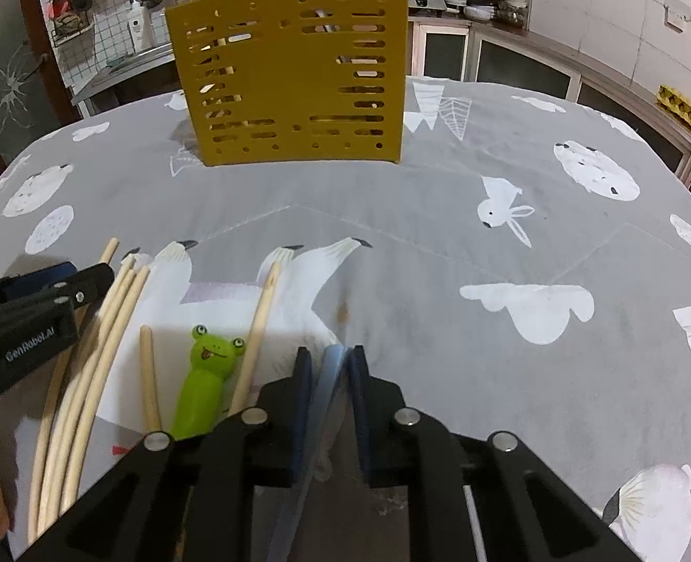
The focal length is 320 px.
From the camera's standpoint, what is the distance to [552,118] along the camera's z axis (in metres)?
0.278

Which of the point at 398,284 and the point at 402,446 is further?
the point at 398,284

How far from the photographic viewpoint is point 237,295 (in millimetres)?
149

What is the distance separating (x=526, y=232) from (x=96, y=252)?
0.279 m

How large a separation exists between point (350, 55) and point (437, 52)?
50.14 inches

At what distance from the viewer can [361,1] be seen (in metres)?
0.132

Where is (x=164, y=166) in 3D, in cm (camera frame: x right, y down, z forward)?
(-15.1, -9.5, 22.6)

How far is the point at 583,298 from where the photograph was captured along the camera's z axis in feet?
0.468

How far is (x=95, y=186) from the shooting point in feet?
0.719

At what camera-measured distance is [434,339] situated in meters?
0.134

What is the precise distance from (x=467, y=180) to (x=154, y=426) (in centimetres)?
23.0

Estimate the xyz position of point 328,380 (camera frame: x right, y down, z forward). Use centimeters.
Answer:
(-0.6, 3.8, 11.8)

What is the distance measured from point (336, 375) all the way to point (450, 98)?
0.996 feet

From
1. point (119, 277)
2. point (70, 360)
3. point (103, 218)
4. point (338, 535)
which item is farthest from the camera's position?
point (103, 218)

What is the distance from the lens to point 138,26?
2.566 ft

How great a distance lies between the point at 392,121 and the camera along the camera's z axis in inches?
7.74

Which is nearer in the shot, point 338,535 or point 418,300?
point 338,535

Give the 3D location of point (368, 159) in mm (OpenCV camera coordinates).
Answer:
(18, -88, 220)

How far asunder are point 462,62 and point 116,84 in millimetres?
1392

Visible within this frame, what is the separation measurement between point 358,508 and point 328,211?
15.2 cm

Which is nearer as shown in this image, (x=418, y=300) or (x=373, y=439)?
(x=373, y=439)

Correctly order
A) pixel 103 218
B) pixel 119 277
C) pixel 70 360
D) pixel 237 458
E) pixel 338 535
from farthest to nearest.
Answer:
pixel 103 218 → pixel 119 277 → pixel 70 360 → pixel 338 535 → pixel 237 458

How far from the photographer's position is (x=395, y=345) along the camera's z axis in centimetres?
13.2
